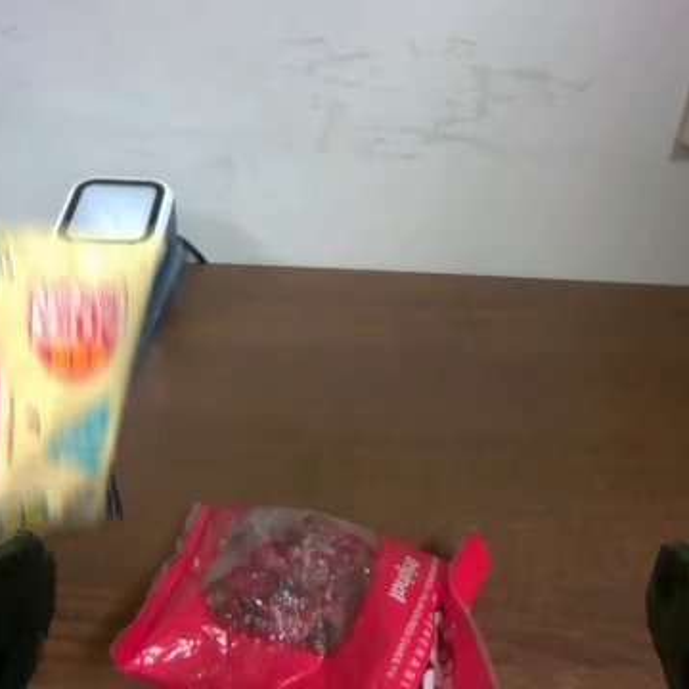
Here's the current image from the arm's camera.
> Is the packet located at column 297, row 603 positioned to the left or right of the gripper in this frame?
Left.
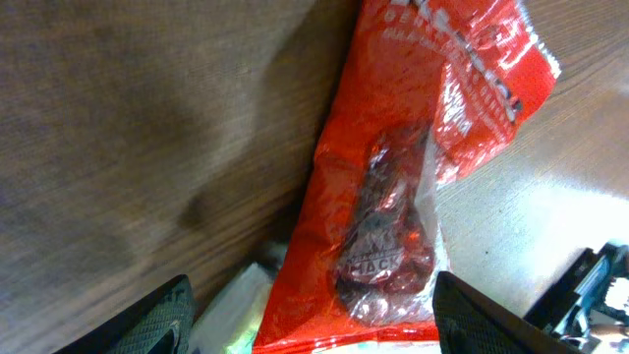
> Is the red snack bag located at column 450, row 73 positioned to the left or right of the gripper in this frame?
Right.
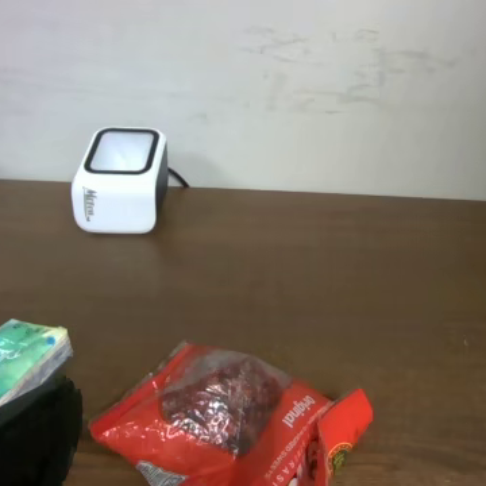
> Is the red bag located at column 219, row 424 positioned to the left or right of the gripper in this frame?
Left.
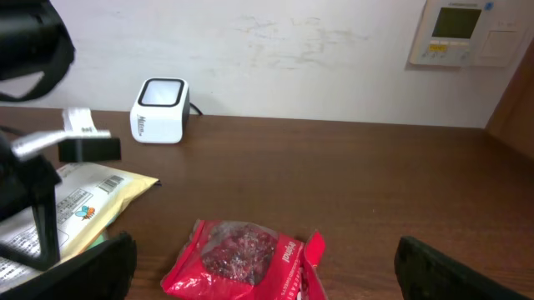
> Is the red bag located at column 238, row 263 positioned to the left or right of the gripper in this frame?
Left.
